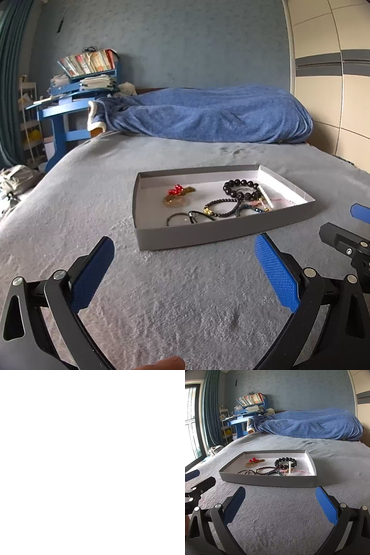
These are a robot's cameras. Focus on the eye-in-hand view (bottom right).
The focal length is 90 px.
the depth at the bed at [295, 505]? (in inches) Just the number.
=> 6.5
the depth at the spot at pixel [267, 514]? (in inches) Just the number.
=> 5.9
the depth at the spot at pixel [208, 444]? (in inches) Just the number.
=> 56.6
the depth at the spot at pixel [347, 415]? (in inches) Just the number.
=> 24.8
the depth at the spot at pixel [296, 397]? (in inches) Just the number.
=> 52.3
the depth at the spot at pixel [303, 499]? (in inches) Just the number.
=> 7.0
